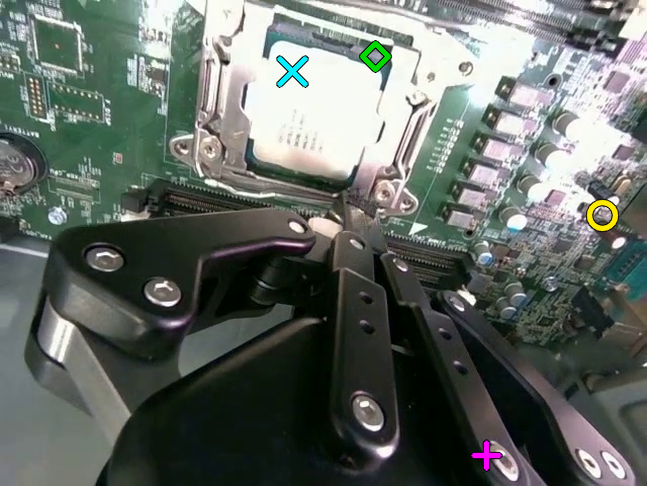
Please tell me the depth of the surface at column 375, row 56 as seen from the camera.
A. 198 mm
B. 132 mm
B.
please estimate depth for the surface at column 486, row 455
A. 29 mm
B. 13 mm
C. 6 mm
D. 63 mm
D.
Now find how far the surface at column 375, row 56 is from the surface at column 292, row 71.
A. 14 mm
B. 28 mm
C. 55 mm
B.
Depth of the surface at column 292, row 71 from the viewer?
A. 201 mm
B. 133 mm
B.
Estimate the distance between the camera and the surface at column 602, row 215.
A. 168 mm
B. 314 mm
A.
